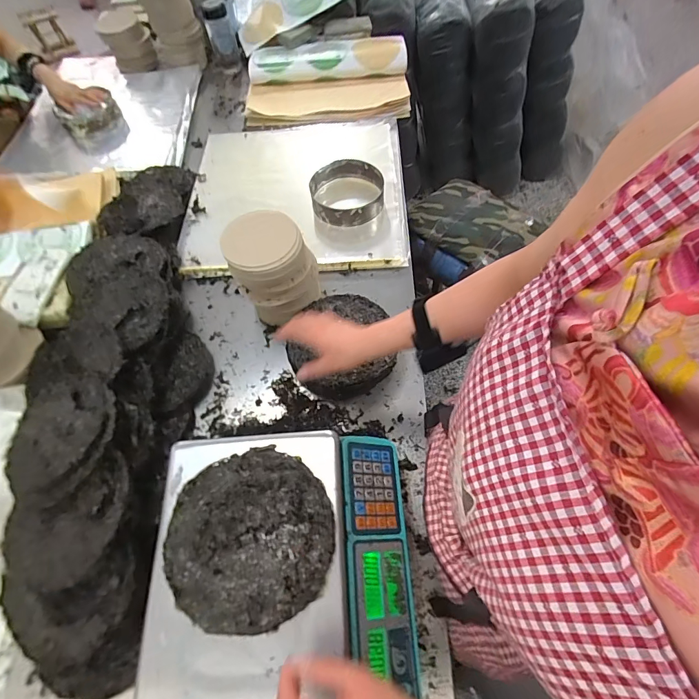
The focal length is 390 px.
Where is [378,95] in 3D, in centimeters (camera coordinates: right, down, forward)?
(8.3, -72.2, 110.1)

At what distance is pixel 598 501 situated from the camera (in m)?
0.194

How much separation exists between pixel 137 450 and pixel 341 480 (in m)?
0.337

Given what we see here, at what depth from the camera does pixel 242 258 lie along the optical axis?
684 millimetres

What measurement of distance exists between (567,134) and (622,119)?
246 millimetres

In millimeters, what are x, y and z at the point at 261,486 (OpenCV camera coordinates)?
(-109, 170, 480)

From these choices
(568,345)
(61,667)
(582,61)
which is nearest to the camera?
(568,345)

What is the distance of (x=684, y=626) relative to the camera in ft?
0.520

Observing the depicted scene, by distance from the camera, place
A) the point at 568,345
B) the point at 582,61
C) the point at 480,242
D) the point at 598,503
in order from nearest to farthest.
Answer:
the point at 598,503, the point at 568,345, the point at 480,242, the point at 582,61

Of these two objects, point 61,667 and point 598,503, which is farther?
point 61,667

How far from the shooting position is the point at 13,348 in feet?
2.487

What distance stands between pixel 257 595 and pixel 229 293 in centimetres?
62.6

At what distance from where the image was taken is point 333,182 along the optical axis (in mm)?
959

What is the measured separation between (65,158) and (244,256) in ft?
2.901

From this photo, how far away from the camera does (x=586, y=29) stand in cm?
134.5

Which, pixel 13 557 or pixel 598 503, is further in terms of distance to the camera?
pixel 13 557

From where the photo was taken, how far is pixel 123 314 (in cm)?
74.9

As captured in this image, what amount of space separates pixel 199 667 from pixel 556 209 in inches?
79.10

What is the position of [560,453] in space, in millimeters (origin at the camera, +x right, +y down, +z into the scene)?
(118, 59, 217)

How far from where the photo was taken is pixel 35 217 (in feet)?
3.518

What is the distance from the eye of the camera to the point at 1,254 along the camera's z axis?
3.039 feet

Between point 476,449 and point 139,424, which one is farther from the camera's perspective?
point 139,424

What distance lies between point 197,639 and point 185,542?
103 mm
